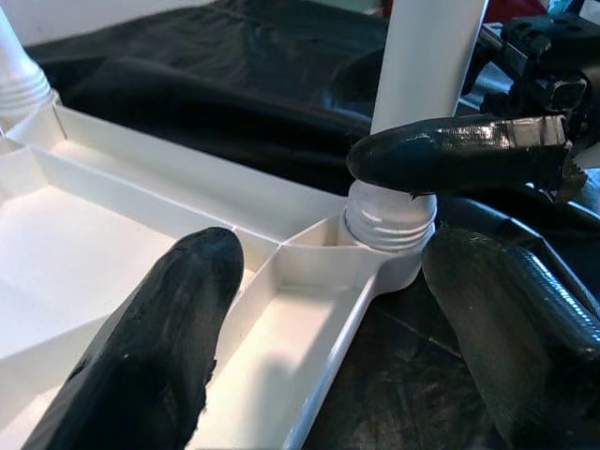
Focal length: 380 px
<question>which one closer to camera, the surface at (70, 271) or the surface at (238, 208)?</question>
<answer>the surface at (70, 271)</answer>
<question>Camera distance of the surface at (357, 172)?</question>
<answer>16.4 cm</answer>
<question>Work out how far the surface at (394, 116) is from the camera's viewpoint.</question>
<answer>17.2 cm</answer>
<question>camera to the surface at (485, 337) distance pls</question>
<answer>7.4 cm</answer>
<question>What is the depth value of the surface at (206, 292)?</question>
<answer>7.7 cm</answer>
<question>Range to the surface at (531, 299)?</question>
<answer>6.4 cm</answer>
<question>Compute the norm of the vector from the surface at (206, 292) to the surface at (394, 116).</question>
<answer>12.9 cm</answer>
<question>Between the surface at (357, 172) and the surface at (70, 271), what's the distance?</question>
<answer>17.4 cm</answer>
